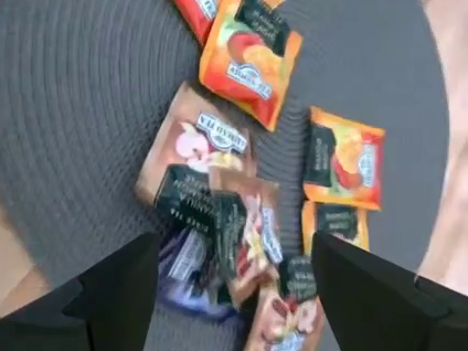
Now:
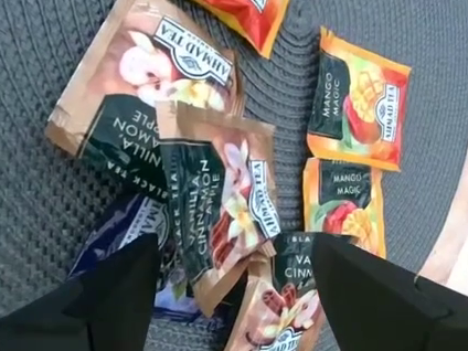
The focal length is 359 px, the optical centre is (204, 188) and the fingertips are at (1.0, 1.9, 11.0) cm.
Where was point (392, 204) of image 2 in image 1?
[376, 238]
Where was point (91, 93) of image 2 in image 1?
[159, 164]
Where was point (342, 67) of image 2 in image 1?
[329, 133]
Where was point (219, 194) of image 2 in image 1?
[242, 229]
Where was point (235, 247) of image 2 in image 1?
[252, 267]
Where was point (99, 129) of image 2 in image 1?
[165, 188]
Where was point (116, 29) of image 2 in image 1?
[172, 121]
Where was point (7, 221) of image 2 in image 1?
[102, 245]
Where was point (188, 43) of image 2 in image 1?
[218, 127]
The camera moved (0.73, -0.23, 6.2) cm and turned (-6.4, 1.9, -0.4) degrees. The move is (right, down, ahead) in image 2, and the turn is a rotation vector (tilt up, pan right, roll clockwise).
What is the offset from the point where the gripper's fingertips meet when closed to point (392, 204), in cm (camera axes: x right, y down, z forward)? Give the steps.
In image 1: (376, 238)
Lens distortion: small
With the camera's turn undone = (376, 238) rotated by (6.4, -1.9, 0.4) degrees = (360, 198)
Disparity in x = 360 − 392 = -32 px
Pixels from centre = 360 − 204 = 156 px
Depth = (focal length × move right − pixels from centre × move ahead) ÷ disparity = (359 × 0.73 − 156 × 6.2) ÷ (-32) = (262.07 − 967.2) ÷ (-32) = -705.13 ÷ (-32) = 22.0 cm
Right of the camera = (x − centre x) × depth ÷ focal length = (392 − 204) × 22.0 ÷ 359 = 11.5 cm
Down from the camera = (y − centre y) × depth ÷ focal length = (204 − 188) × 22.0 ÷ 359 = 1.0 cm
Offset = (right, down, depth) − fingertips = (11.5, 1.0, 22.0) − (1.0, 1.9, 11.0) = (10.5, -0.9, 11.0) cm
If I closed now, would that point be between the fingertips? no
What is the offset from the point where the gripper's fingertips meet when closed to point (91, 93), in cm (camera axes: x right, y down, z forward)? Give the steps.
In image 1: (159, 164)
Lens distortion: small
With the camera's turn undone = (159, 164) rotated by (6.4, -1.9, 0.4) degrees = (146, 123)
Disparity in x = 146 − 91 = 55 px
Pixels from centre = 146 − 204 = -58 px
Depth = (focal length × move right − pixels from centre × move ahead) ÷ disparity = (359 × 0.73 − (-58) × 6.2) ÷ 55 = (262.07 − (-359.6)) ÷ 55 = 621.67 ÷ 55 = 11.3 cm
Right of the camera = (x − centre x) × depth ÷ focal length = (91 − 204) × 11.3 ÷ 359 = -3.6 cm
Down from the camera = (y − centre y) × depth ÷ focal length = (93 − 188) × 11.3 ÷ 359 = -3.0 cm
Offset = (right, down, depth) − fingertips = (-3.6, -3.0, 11.3) − (1.0, 1.9, 11.0) = (-4.6, -4.9, 0.3) cm
If I closed now, would that point be between the fingertips? no
